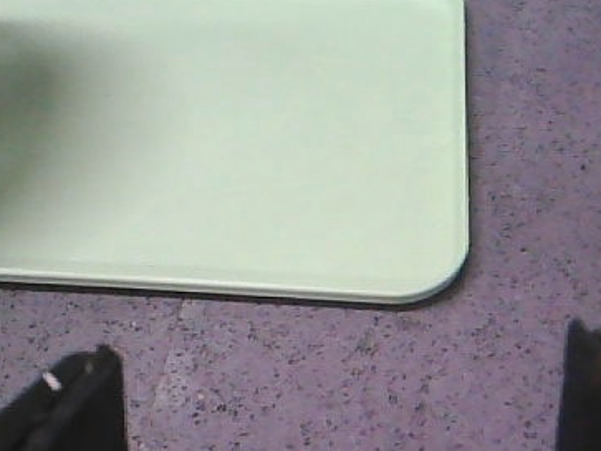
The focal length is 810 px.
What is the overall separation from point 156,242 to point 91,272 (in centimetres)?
3.3

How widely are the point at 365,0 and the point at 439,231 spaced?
20.5 centimetres

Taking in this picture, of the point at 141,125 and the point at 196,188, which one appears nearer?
the point at 196,188

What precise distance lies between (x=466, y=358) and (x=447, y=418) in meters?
0.029

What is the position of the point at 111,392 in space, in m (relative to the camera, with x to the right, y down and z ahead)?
(-0.025, 0.022, 0.111)

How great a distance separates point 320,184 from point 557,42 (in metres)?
0.190

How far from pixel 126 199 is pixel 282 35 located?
158mm

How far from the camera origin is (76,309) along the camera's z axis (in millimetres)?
376

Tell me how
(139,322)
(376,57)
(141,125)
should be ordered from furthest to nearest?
(376,57) → (141,125) → (139,322)

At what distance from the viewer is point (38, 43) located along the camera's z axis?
51.5cm

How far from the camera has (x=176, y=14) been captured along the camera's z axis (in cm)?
52.6

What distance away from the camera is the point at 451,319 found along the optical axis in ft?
1.175

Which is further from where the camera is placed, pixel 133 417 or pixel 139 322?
pixel 139 322

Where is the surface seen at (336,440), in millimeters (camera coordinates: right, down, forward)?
(14, 83, 324)

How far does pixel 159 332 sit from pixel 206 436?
56 mm

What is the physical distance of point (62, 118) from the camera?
460mm

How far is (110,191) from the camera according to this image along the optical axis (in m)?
0.418

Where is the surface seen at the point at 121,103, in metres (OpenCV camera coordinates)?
(-0.102, -0.069, 0.464)

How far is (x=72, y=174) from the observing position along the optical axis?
0.428 m

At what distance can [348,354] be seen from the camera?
13.76 inches

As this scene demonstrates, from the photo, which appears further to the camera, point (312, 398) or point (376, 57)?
point (376, 57)

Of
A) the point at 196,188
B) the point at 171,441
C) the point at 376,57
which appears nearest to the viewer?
the point at 171,441

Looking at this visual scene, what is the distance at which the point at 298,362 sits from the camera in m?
0.349
